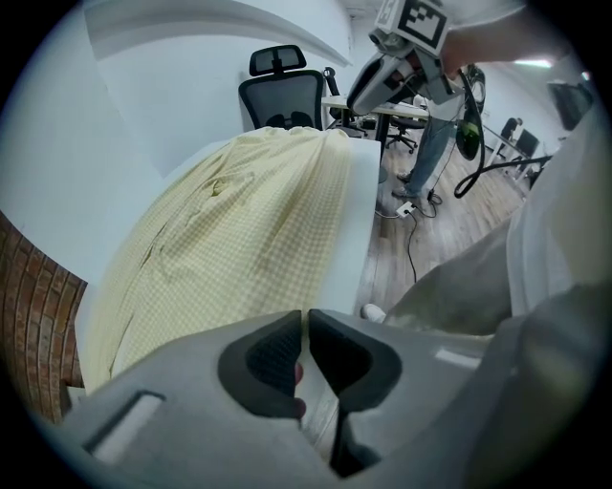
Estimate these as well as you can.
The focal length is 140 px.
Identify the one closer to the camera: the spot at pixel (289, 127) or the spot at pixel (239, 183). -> Of the spot at pixel (289, 127) and the spot at pixel (239, 183), the camera is closer to the spot at pixel (239, 183).
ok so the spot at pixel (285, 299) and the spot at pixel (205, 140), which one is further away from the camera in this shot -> For the spot at pixel (285, 299) versus the spot at pixel (205, 140), the deeper object is the spot at pixel (205, 140).
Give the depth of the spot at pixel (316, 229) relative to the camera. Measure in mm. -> The spot at pixel (316, 229) lies at roughly 152 millimeters from the camera.
